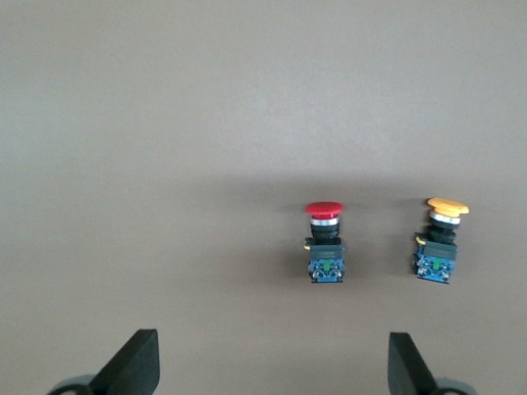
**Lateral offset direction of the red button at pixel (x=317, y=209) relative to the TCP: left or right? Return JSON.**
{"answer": "right"}

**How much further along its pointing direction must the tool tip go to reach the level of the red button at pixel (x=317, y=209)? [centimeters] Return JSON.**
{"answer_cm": 23}

